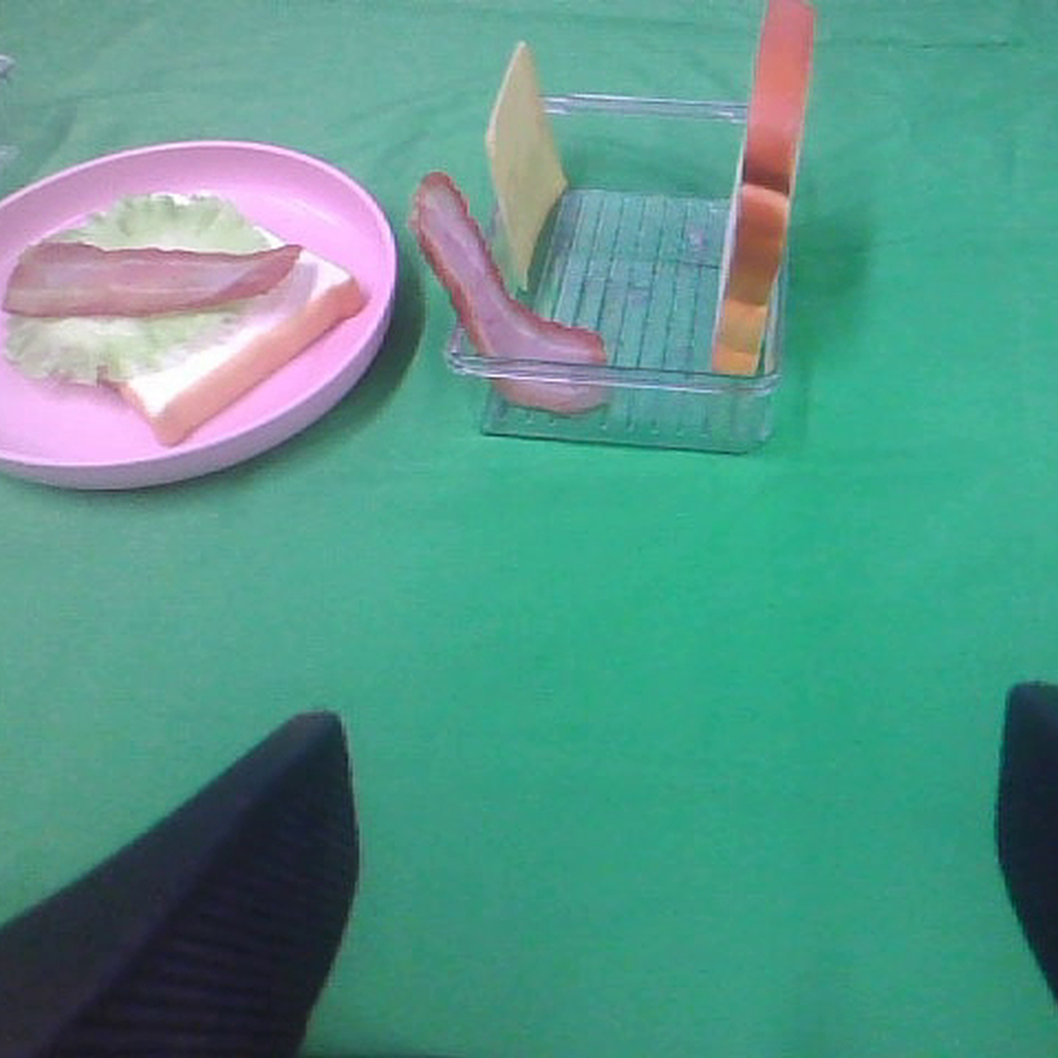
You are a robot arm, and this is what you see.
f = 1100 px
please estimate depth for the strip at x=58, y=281 Depth: 46.8 cm.
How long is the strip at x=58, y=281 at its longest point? Maybe 11.8 cm.
